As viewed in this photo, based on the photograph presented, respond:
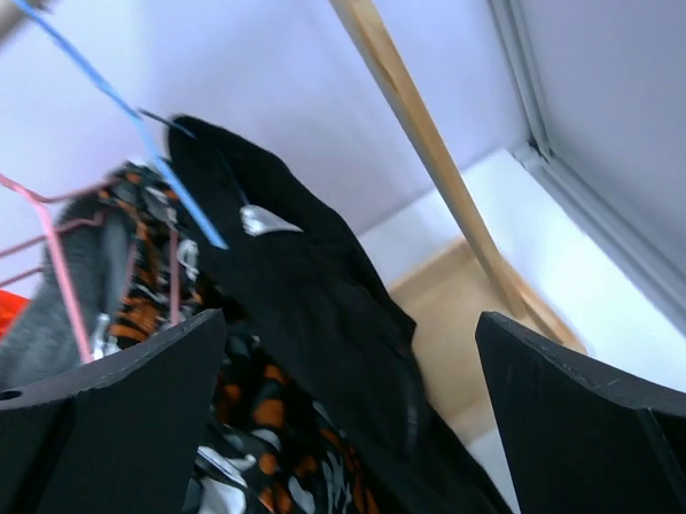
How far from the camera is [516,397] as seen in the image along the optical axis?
11.5 centimetres

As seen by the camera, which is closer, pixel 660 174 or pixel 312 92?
pixel 660 174

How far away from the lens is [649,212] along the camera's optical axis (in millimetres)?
547

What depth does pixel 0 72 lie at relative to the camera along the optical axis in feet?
1.806

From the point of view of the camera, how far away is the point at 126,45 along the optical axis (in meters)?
0.552

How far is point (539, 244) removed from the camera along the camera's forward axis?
0.631 meters

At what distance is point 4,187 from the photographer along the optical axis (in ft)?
2.115

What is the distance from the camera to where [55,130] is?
607mm

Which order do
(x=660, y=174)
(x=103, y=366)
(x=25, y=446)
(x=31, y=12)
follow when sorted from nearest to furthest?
(x=25, y=446) → (x=103, y=366) → (x=31, y=12) → (x=660, y=174)

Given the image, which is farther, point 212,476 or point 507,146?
point 507,146

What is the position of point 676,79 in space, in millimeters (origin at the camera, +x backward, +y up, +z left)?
(-403, 163, -306)

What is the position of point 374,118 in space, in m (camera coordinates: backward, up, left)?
(-0.682, 0.211, -0.049)

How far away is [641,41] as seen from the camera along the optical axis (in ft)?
1.372

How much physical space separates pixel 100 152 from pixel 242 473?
21.16 inches

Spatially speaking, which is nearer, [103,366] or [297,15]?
[103,366]

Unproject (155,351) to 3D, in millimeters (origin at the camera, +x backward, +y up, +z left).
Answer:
(-100, -21, 42)

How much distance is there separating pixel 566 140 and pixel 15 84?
0.758 m

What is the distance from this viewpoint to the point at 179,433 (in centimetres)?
11.1

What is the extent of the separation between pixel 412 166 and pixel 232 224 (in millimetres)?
493

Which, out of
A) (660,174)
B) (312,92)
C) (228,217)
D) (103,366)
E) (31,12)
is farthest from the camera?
(312,92)

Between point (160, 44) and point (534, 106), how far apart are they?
0.548 meters

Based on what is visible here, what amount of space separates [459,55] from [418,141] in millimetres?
368

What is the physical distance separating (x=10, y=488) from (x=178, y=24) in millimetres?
601
